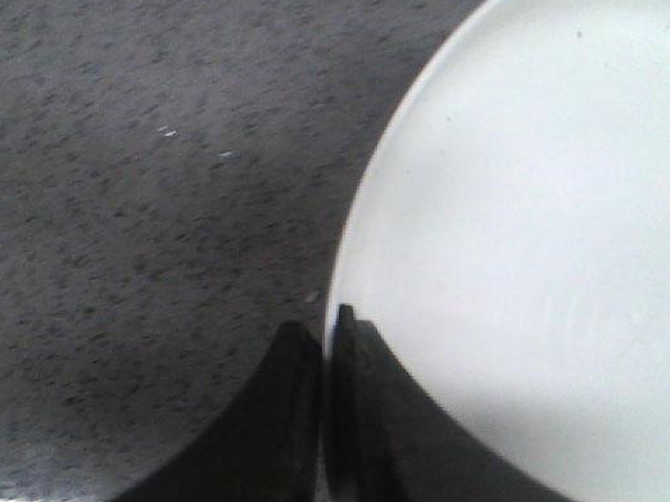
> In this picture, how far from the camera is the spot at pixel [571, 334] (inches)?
about 6.7 inches
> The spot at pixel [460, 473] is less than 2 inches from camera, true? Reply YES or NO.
NO
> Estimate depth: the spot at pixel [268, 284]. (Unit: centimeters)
about 23.6 centimeters
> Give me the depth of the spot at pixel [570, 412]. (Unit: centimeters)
about 17.2 centimeters
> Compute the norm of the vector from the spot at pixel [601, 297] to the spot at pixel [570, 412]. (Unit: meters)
about 0.032 meters
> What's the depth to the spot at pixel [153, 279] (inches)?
about 8.9 inches
